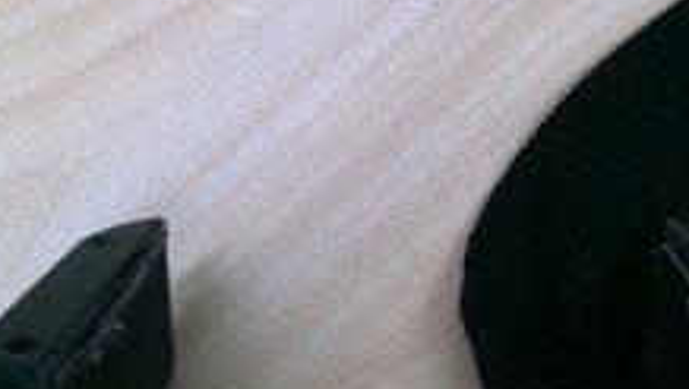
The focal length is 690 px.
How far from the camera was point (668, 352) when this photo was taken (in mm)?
84

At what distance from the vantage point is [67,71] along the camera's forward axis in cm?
11.9

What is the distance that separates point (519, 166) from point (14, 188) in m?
0.082

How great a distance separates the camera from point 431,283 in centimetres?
10.8

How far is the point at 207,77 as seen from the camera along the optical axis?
11.8 centimetres

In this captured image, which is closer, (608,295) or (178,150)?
(608,295)

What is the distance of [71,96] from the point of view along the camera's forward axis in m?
0.118

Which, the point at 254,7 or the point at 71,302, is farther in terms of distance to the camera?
the point at 254,7

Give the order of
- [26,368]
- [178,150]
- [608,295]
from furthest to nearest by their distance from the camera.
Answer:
[178,150] → [608,295] → [26,368]

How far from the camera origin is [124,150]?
115 millimetres

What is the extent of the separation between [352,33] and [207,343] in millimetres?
58

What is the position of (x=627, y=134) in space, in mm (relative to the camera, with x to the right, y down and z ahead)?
(40, -8, 97)

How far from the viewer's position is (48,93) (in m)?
0.118

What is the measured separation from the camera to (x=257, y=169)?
0.373 feet

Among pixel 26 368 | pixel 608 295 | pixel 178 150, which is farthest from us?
pixel 178 150

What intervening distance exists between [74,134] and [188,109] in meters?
0.019

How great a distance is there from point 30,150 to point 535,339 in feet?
0.283

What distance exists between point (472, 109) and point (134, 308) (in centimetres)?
6.5

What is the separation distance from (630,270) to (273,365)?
5.4cm

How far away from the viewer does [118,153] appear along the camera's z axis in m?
0.115

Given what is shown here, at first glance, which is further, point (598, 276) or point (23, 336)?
point (598, 276)

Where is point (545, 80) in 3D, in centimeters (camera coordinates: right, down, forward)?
(3.4, -1.9, 11.7)

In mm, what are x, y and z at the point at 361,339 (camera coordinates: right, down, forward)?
(3, 23, 106)
